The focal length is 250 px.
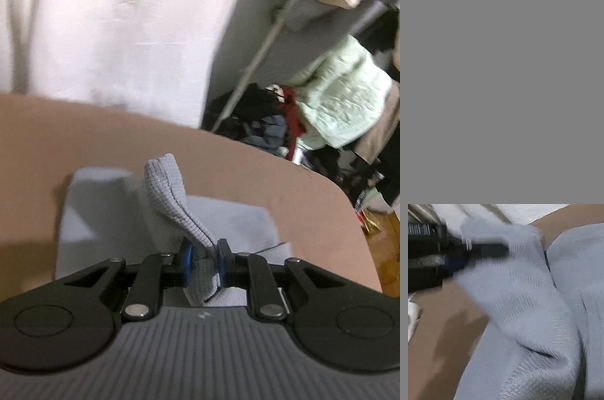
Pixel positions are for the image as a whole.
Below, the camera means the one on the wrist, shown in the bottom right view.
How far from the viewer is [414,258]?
219 mm

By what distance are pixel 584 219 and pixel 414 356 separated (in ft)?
1.55

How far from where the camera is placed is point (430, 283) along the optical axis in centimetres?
24.7

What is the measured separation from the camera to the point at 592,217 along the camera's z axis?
0.41m

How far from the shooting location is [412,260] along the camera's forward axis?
0.22 m

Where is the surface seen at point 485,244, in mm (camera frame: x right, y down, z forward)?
(-19, -55, 246)

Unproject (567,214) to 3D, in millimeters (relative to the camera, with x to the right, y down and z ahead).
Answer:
(118, -178, 494)

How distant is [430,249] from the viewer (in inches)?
8.55

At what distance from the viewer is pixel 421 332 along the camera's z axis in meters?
0.66

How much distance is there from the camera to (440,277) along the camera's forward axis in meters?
0.25

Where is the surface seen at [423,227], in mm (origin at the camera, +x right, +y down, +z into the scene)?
(-70, -66, 213)

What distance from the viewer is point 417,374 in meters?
0.52

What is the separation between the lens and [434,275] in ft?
0.79
